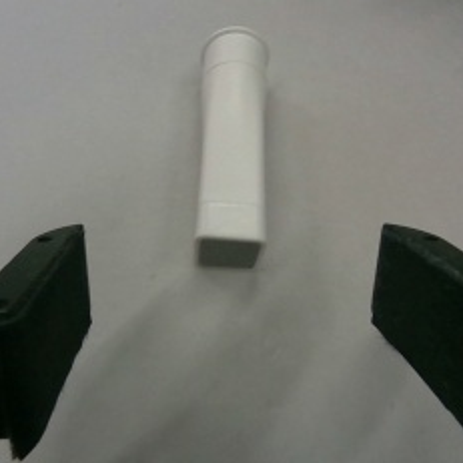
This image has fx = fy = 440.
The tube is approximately 1.9cm in width.
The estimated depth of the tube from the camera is 13.4cm.
